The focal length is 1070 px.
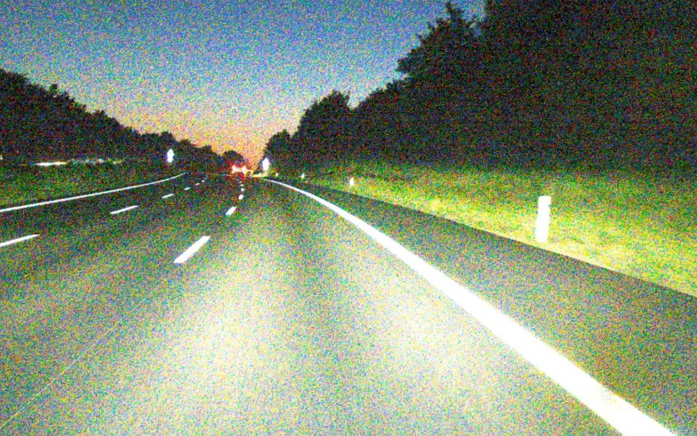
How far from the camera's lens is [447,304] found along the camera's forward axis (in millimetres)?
12510

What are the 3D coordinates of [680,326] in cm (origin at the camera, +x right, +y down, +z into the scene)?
(328, 102, 1074)

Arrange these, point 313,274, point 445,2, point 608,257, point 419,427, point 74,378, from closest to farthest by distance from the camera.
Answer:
1. point 419,427
2. point 74,378
3. point 313,274
4. point 608,257
5. point 445,2

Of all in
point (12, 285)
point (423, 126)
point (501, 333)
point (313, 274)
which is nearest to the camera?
point (501, 333)

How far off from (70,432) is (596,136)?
28.9 m

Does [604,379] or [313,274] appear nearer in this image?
[604,379]

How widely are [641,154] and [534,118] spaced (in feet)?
29.8

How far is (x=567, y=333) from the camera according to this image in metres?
10.2

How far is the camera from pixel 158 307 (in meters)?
11.7

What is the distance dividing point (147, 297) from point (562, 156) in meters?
26.2

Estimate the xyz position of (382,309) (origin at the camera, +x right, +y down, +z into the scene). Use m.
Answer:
(0.37, 0.96, 11.85)

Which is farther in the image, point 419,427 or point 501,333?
point 501,333

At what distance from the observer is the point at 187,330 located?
1018cm

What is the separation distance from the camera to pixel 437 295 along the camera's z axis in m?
13.4

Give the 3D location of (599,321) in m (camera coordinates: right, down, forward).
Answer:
(2.56, 1.00, 11.06)

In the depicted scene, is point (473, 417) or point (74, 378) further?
point (74, 378)

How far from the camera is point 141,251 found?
64.0 ft

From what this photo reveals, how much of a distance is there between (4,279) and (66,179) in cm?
4677

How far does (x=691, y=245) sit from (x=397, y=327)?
26.3 ft

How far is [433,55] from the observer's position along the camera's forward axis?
7663cm

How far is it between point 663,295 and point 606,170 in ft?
59.9

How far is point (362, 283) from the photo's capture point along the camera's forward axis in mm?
14667

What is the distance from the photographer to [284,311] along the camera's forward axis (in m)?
11.8
